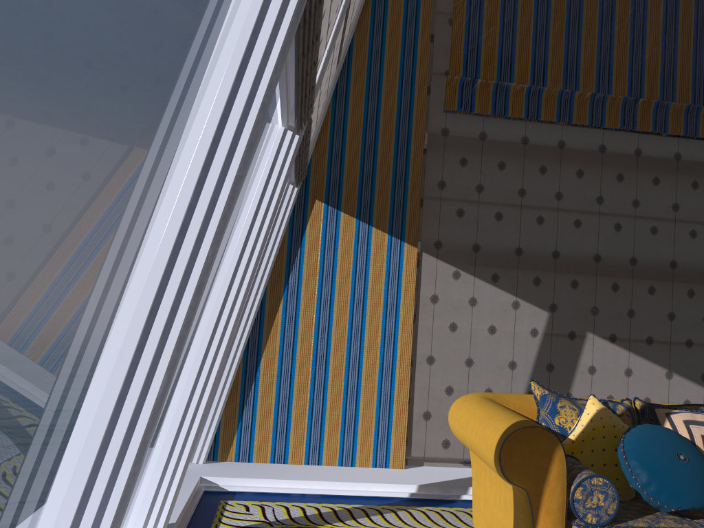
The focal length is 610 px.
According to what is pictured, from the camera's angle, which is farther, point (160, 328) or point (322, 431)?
point (322, 431)

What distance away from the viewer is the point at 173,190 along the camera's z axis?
5.60m

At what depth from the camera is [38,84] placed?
831 inches

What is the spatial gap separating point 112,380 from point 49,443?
822 inches

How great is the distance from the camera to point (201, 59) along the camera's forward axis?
72.9 feet

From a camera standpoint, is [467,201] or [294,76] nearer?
[294,76]

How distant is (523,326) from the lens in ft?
15.9

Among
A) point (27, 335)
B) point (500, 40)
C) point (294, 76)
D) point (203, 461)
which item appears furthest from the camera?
point (27, 335)

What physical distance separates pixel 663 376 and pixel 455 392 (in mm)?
1728

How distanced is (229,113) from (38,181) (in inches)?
873

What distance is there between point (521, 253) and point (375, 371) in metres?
1.50

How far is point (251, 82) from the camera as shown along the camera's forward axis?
5.30ft

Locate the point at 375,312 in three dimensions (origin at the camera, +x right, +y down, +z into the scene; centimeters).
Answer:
(8, 32, 467)

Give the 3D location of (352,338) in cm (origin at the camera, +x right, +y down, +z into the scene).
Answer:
(-10, 52, 464)

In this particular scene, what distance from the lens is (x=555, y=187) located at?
4928mm

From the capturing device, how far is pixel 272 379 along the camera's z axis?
4.55 meters

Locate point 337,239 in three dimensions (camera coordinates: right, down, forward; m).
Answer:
(-0.21, -0.24, 4.67)

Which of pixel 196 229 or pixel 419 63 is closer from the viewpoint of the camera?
pixel 196 229

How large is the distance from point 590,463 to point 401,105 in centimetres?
299

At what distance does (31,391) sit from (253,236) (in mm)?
19975

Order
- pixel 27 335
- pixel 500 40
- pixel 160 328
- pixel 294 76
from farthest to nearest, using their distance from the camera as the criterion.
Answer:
pixel 27 335 → pixel 500 40 → pixel 294 76 → pixel 160 328

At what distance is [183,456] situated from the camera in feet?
9.83

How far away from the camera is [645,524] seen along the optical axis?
2.67 m
